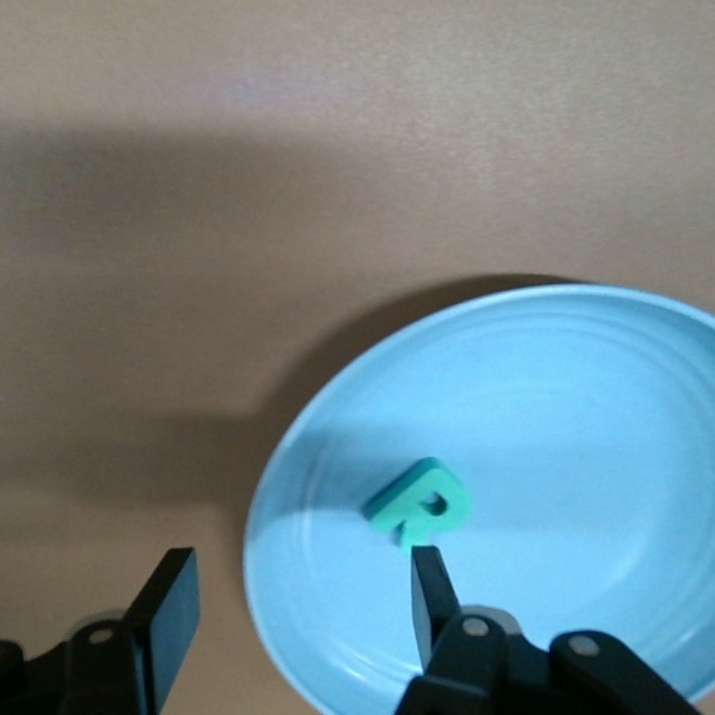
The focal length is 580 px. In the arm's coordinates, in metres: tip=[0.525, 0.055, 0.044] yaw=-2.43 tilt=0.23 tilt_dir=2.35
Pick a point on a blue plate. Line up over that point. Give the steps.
Blue plate: at (636, 449)
Spot straight below the gripper: (307, 492)
Offset right in the picture ~ 0.118 m
Offset up in the picture ~ 0.011 m
Picture right, in the arm's axes = (cos(yaw), sin(yaw)) = (cos(-2.43), sin(-2.43)) = (-0.757, -0.653)
Picture up, in the arm's axes = (-sin(yaw), cos(yaw)) = (0.653, -0.757)
Move = offset right * picture right + offset up * picture up = 0.118 * (-0.757, -0.653) + 0.011 * (0.653, -0.757) = (-0.082, -0.085) m
Target = tip + move = (0.525, 0.055) + (-0.082, -0.085) = (0.443, -0.030) m
Length of the move = sqrt((-0.082)**2 + (-0.085)**2) = 0.118 m
Already lined up (within 0.02 m)? 0.118 >= 0.02, so no
